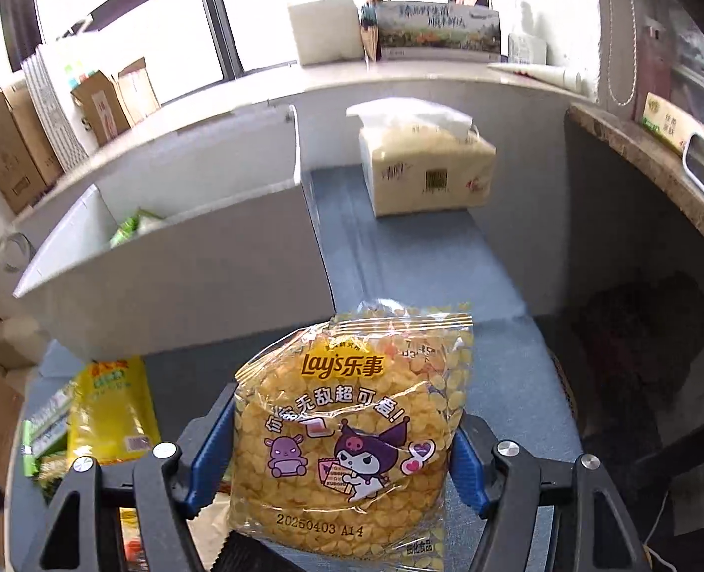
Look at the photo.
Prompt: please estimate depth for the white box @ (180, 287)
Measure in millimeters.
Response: 190 millimeters

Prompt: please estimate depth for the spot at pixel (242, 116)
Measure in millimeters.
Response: 354 millimeters

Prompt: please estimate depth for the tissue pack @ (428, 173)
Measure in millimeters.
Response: 292 millimeters

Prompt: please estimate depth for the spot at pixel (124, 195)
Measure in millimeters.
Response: 309 millimeters

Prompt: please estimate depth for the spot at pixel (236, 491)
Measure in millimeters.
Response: 85 millimeters

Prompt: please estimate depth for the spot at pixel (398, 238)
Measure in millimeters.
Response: 303 millimeters

